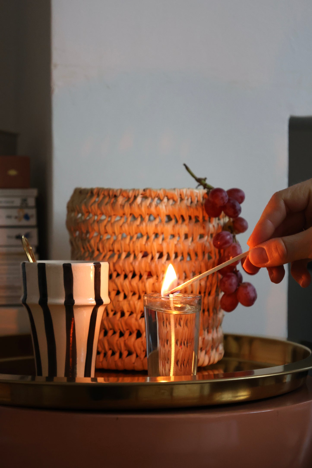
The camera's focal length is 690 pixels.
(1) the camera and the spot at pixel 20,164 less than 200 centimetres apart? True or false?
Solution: true
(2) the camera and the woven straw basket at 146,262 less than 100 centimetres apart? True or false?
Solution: true
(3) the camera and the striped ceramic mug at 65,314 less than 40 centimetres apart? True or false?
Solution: false
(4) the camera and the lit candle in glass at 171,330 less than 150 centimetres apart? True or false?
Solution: true
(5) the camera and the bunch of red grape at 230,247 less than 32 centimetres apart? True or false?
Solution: false
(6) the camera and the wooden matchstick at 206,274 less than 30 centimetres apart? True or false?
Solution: false
